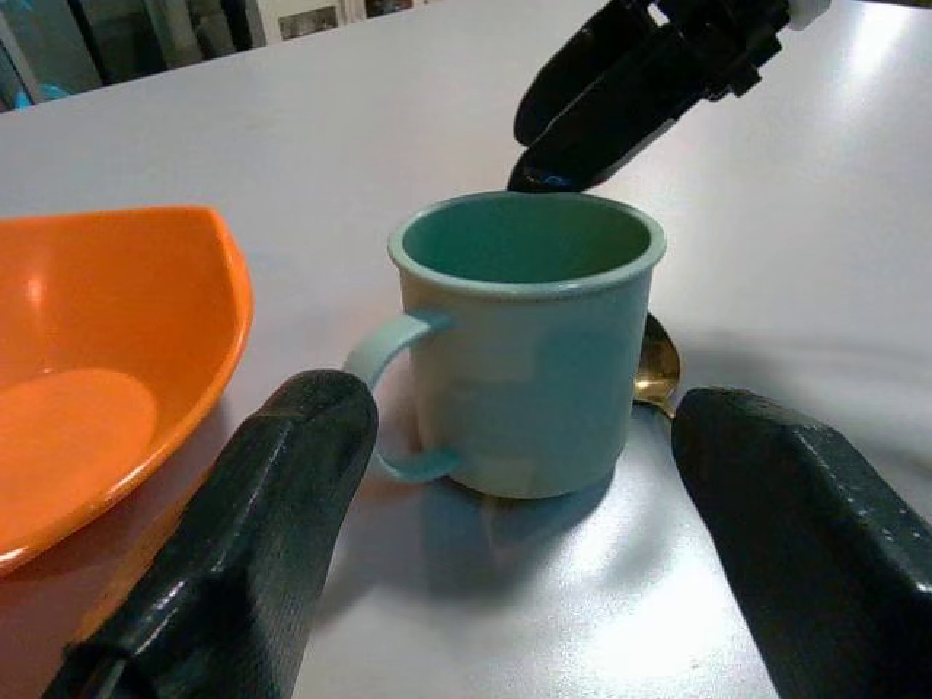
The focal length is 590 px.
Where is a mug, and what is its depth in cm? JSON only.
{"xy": [524, 342], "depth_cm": 16.2}
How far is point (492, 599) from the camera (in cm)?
17.4
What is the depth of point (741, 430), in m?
0.08
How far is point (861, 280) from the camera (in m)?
0.30
